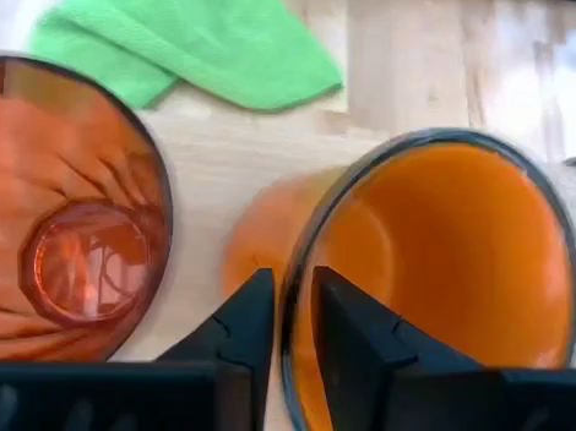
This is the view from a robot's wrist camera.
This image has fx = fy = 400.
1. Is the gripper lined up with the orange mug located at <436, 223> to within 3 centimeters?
no
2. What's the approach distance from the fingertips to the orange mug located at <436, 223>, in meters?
The axial distance from the jaws to the orange mug located at <436, 223> is 0.053 meters.
